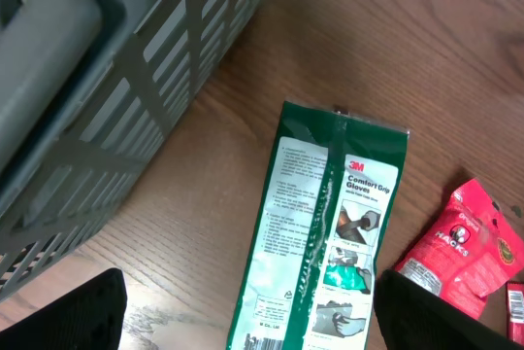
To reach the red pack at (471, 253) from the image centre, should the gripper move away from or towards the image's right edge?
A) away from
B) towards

B)

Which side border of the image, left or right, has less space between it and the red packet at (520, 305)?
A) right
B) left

A)

